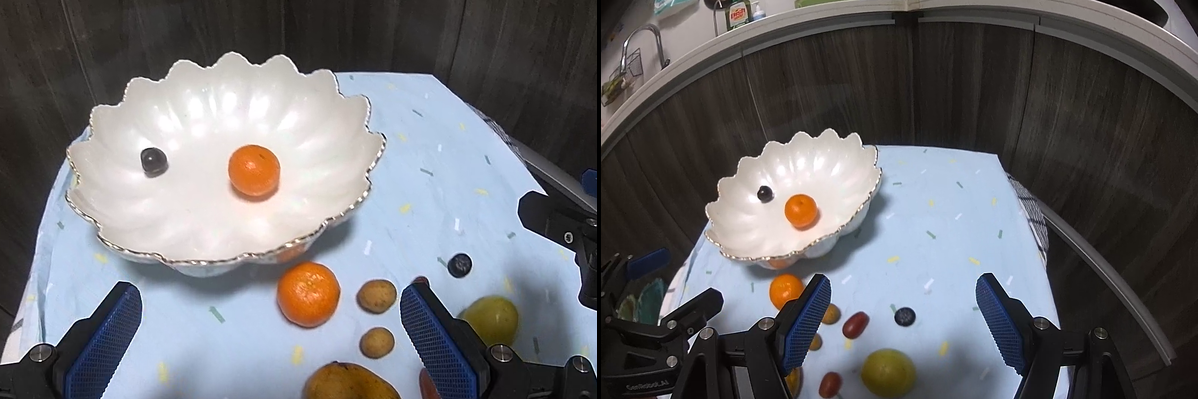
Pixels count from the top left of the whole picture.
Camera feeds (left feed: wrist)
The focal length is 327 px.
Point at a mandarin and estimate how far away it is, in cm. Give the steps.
Location: (254, 170)
Edge pixels: (228, 173), (279, 173)
Apparent size = 279 - 228 = 51 px
Actual size ~ 4.5 cm
Distance from the camera = focal length * actual size / apparent size = 327 * 4.5 / 51 = 28.9 cm
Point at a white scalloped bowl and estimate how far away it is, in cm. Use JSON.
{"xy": [148, 199], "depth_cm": 30.2}
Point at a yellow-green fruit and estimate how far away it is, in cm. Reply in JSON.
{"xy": [491, 319], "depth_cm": 17.2}
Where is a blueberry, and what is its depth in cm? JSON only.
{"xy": [459, 265], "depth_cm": 23.4}
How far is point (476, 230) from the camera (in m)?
0.266
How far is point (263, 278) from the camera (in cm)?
25.2
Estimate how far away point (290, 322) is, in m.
0.226
